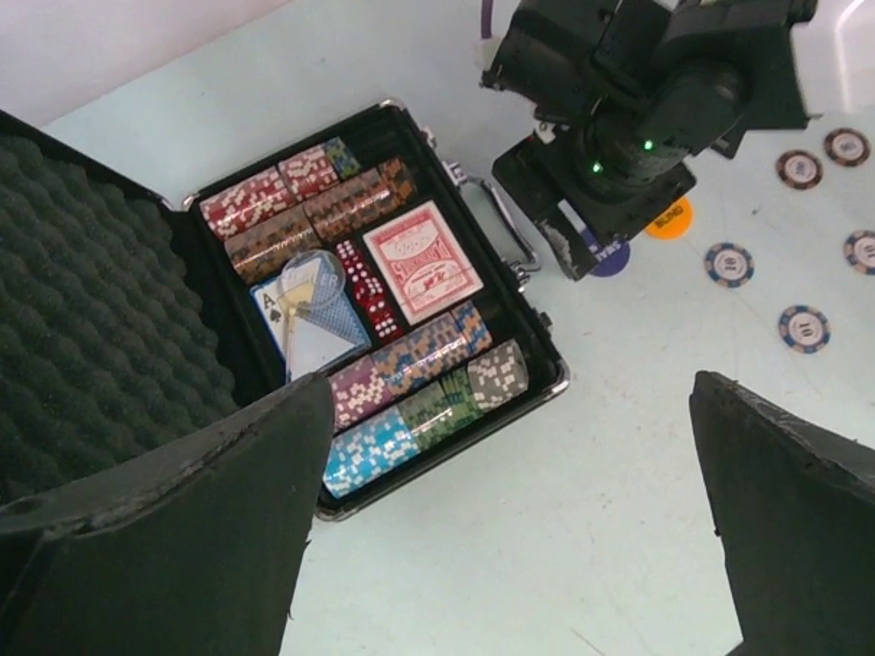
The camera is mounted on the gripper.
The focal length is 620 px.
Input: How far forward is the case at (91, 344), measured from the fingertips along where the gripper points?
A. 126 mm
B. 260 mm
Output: A
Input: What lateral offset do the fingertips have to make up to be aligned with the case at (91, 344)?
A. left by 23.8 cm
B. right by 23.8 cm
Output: A
